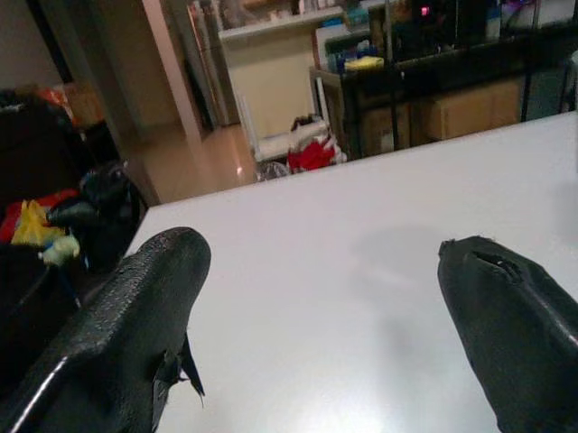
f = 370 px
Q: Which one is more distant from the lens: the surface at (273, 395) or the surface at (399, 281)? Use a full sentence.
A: Between the surface at (273, 395) and the surface at (399, 281), the object deeper in the scene is the surface at (399, 281).
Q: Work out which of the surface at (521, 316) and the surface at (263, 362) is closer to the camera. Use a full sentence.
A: Measured from the camera, the closer of the surface at (521, 316) and the surface at (263, 362) is the surface at (521, 316).
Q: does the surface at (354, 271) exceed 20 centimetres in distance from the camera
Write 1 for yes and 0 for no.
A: 1
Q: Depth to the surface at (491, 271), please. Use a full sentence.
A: The camera's distance to the surface at (491, 271) comes out to 7.7 centimetres.
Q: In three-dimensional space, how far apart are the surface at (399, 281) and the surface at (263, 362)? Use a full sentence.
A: The vector from the surface at (399, 281) to the surface at (263, 362) has a length of 14.0 centimetres.
